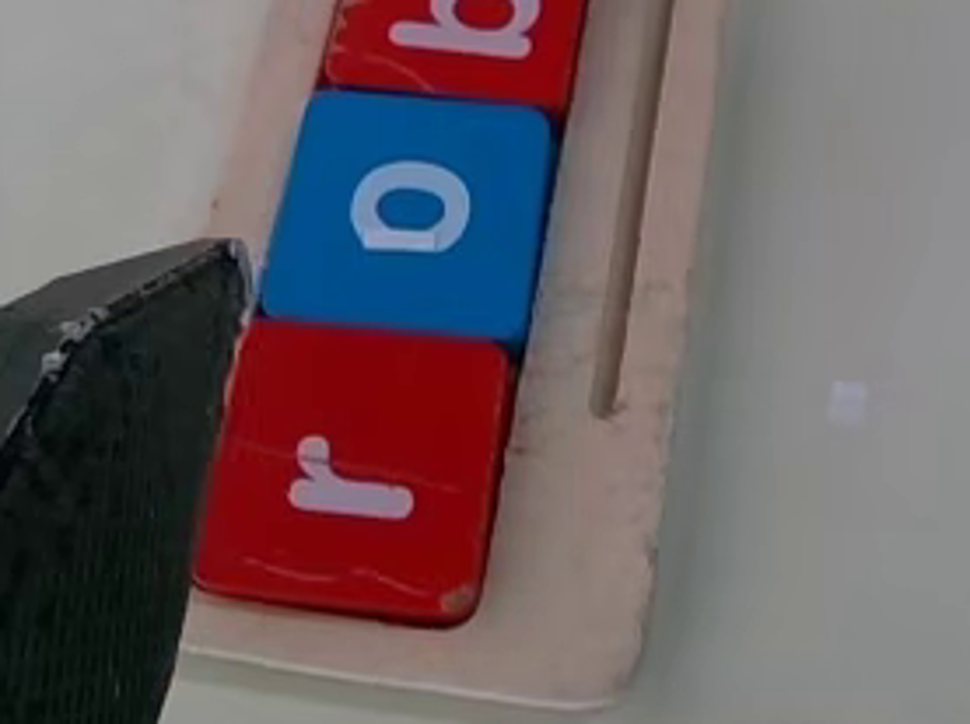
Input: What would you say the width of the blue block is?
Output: 3.2 cm
